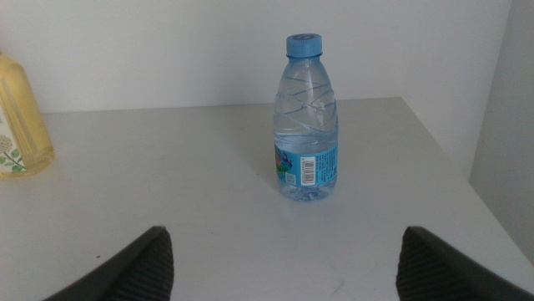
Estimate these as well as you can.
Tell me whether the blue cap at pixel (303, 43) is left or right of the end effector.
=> right
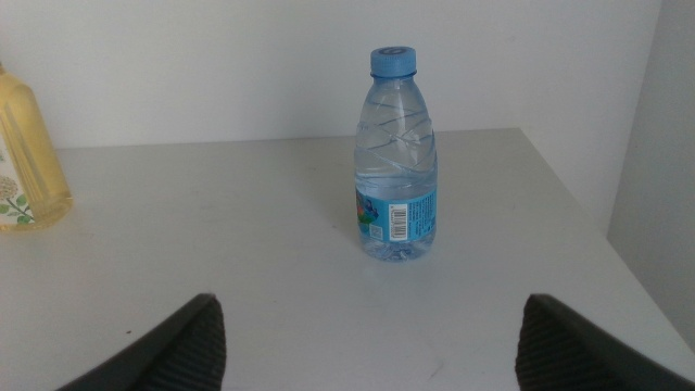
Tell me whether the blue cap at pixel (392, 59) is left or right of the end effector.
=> right
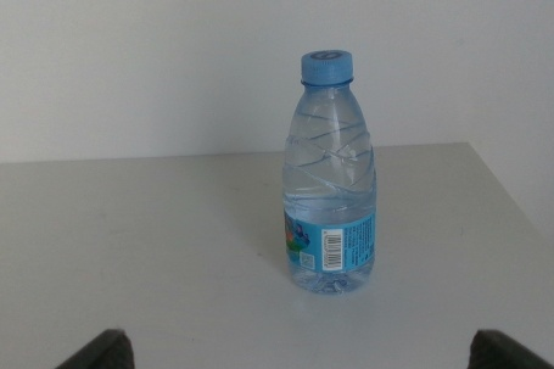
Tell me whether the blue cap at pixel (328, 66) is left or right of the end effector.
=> right
